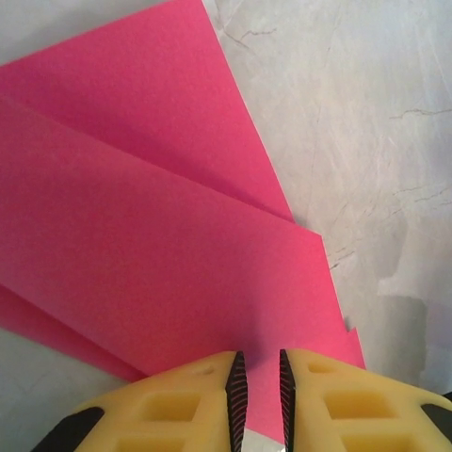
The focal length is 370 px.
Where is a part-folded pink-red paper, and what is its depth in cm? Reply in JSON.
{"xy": [131, 239], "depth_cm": 7.4}
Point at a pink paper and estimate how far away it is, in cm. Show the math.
Position in the image: (166, 270)
Endpoints: (97, 344), (171, 173)
Apparent span = √((171 − 97)² + (344 − 173)²) = 186 px
Physical span ≈ 3.7 cm
Distance from the camera = focal length × physical span / apparent span = 370 × 3.7 / 186 = 7.4 cm
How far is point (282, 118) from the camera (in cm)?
9.3
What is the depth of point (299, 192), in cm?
10.0
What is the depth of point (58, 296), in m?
0.067
